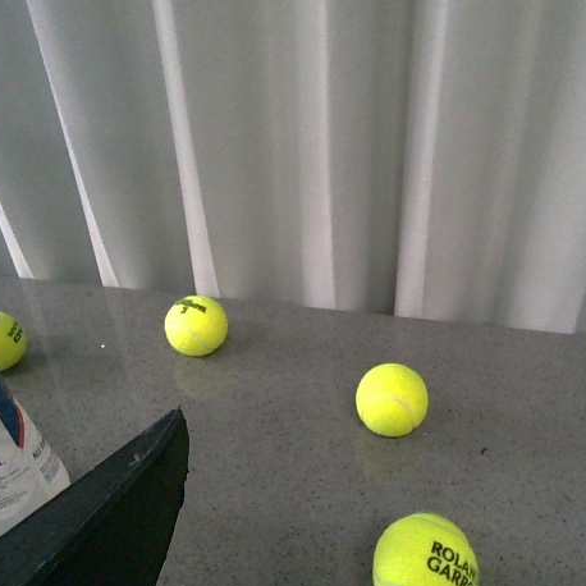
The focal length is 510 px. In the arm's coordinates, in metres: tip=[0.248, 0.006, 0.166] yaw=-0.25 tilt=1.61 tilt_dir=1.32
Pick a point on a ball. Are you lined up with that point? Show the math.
Ball: at (425, 568)
Spot straight below the gripper: below the picture
Gap right in the picture ≈ 0.034 m
Gap up in the picture ≈ 0.125 m
Picture right, in the arm's axes = (cos(yaw), sin(yaw)) = (cos(-0.25), sin(-0.25)) = (0.969, -0.247)
Picture up, in the arm's axes = (-sin(yaw), cos(yaw)) = (0.247, 0.969)
Move = gap right × picture right + gap up × picture up = 0.034 × (0.969, -0.247) + 0.125 × (0.247, 0.969) = (0.064, 0.113) m
Target = tip + move = (0.248, 0.006) + (0.064, 0.113) = (0.312, 0.119) m
Length of the move = √(0.064² + 0.113²) = 0.130 m
Lined up (within 0.02 m)? 0.130 ≥ 0.02, so no
